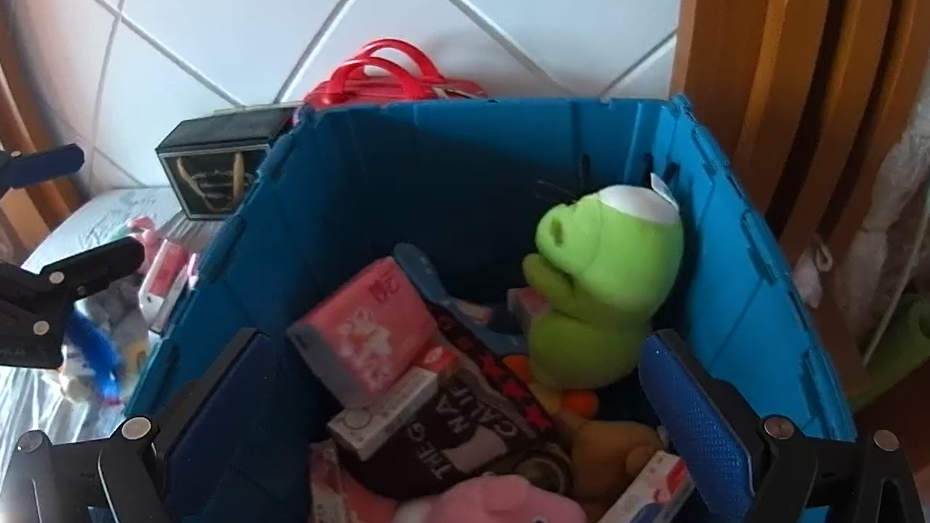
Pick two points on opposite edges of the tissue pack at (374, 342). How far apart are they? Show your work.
Physical span ≈ 9.3 cm
Edges: (335, 292), (401, 377)
Span in pixels = √((401 − 335)² + (377 − 292)²) = 108 px
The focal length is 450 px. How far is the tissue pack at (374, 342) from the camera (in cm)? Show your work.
Depth = focal length × physical span ÷ span in pixels = 450 × 9.3 ÷ 108 = 38.8 cm
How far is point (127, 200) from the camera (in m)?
0.89
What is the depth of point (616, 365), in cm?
37.1
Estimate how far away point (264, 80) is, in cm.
74.8
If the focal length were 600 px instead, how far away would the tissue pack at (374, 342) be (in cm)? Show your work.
Depth = focal length × physical span ÷ span in pixels = 600 × 9.3 ÷ 108 = 51.7 cm
